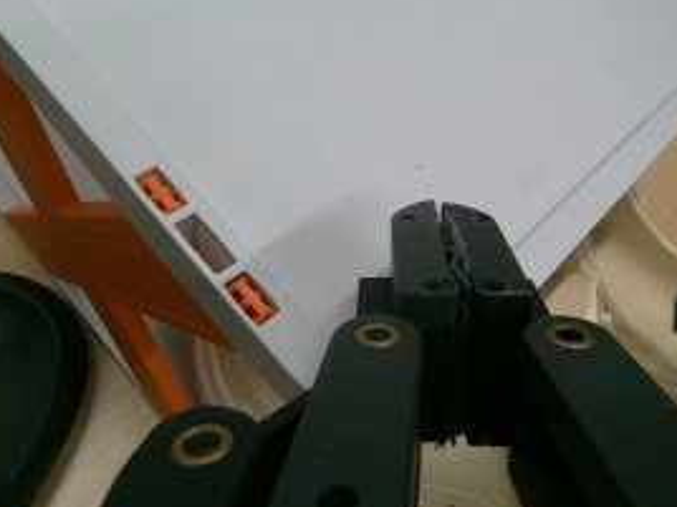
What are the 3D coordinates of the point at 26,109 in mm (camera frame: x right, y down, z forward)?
(-81, -38, 149)

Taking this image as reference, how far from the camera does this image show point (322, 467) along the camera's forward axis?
53mm

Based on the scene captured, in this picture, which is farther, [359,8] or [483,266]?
[359,8]

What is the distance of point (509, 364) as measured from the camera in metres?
0.079

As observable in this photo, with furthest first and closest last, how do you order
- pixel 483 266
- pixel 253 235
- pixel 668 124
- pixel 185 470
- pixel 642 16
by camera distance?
pixel 642 16, pixel 668 124, pixel 253 235, pixel 483 266, pixel 185 470

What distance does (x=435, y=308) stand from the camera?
0.250 ft

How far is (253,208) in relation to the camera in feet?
0.359

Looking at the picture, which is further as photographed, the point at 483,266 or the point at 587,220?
the point at 587,220

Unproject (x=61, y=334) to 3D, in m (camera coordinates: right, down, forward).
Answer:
(-0.110, 0.032, 0.229)

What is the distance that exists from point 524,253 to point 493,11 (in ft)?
0.285

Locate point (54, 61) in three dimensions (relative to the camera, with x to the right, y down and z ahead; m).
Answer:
(-0.055, -0.038, 0.111)

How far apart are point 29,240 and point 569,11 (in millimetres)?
228

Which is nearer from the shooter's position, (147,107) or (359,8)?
(147,107)

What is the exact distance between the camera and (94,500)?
0.745 feet

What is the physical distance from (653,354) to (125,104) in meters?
0.326

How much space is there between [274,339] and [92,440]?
179 millimetres

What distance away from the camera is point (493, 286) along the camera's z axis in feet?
0.256

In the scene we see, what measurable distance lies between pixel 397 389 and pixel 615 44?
16.0cm

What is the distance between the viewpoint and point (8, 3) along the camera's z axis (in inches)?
4.48

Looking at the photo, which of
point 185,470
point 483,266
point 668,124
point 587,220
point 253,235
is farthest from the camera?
point 668,124

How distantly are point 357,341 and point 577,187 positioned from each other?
0.297 ft

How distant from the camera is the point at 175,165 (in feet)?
0.358

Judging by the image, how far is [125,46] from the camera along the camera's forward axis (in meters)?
0.119
